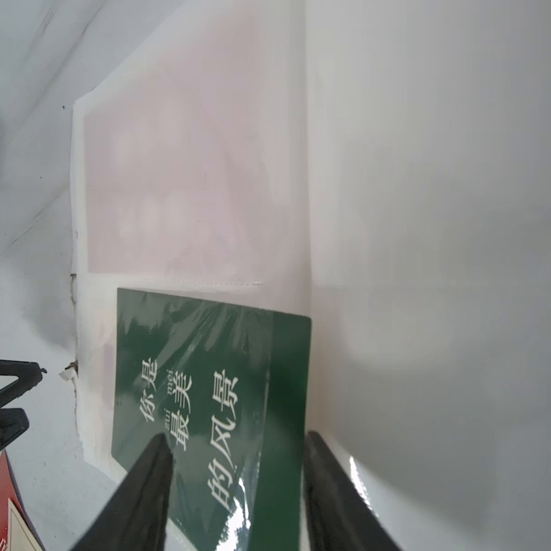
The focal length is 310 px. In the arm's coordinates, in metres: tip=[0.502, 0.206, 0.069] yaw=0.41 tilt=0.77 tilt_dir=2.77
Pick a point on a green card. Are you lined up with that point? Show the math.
Green card: pixel (213, 362)
Spot straight below the gripper: (264, 429)
Offset right in the picture ≈ -0.027 m
Offset up in the picture ≈ 0.017 m
Picture right, in the arm's axes = (cos(yaw), sin(yaw)) = (cos(0.41), sin(0.41)) = (0.917, 0.399)
Picture up, in the arm's axes = (-sin(yaw), cos(yaw)) = (-0.399, 0.917)
Move = offset right * picture right + offset up * picture up = -0.027 * (0.917, 0.399) + 0.017 * (-0.399, 0.917) = (-0.032, 0.005) m
Target = tip + move = (0.502, 0.206) + (-0.032, 0.005) = (0.470, 0.211) m
Length of the move = sqrt((-0.032)^2 + 0.005^2) = 0.032 m
Lined up (within 0.02 m)? 0.032 >= 0.02, so no
